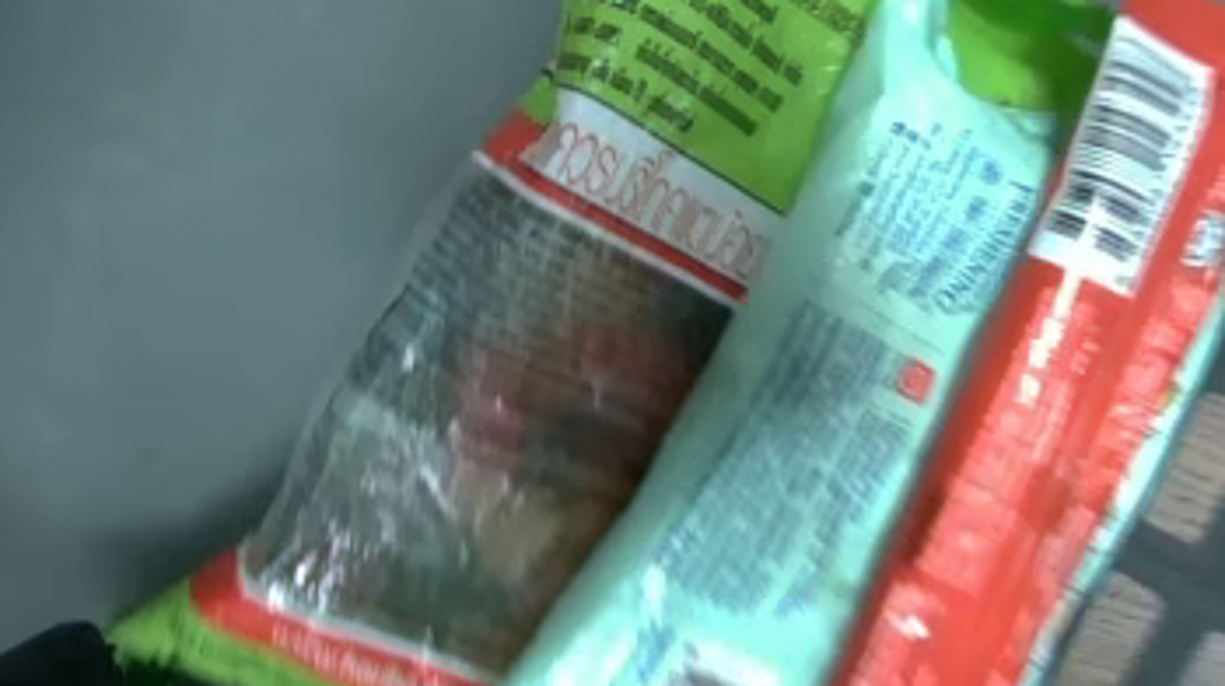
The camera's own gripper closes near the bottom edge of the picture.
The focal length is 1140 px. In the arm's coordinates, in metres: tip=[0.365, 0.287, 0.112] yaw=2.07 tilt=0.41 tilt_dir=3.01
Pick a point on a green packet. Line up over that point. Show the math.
Green packet: at (495, 414)
Going straight down, the gripper lands at: (568, 456)
Error right in the picture ≈ -0.011 m
Error up in the picture ≈ 0.007 m
Picture right, in the arm's axes = (cos(yaw), sin(yaw)) = (cos(2.07), sin(2.07)) = (-0.479, 0.878)
Picture up, in the arm's axes = (-sin(yaw), cos(yaw)) = (-0.878, -0.479)
Move = error right · picture right + error up · picture up = -0.011 · (-0.479, 0.878) + 0.007 · (-0.878, -0.479) = (-0.001, -0.013) m
New position = tip + move = (0.365, 0.287) + (-0.001, -0.013) = (0.364, 0.274) m
Length of the move = √((-0.001)² + (-0.013)²) = 0.013 m
Lined up to begin with (within 0.02 m)? 0.013 < 0.02, so yes
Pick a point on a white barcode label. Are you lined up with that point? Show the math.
White barcode label: at (1139, 131)
Going straight down, the gripper lands at: (568, 456)
Error right in the picture ≈ 0.070 m
Error up in the picture ≈ 0.046 m
Picture right, in the arm's axes = (cos(yaw), sin(yaw)) = (cos(2.07), sin(2.07)) = (-0.479, 0.878)
Picture up, in the arm's axes = (-sin(yaw), cos(yaw)) = (-0.878, -0.479)
Move = error right · picture right + error up · picture up = 0.070 · (-0.479, 0.878) + 0.046 · (-0.878, -0.479) = (-0.074, 0.039) m
New position = tip + move = (0.365, 0.287) + (-0.074, 0.039) = (0.291, 0.326) m
Length of the move = √((-0.074)² + 0.039²) = 0.084 m
Lined up (within 0.02 m)? 0.084 ≥ 0.02, so no
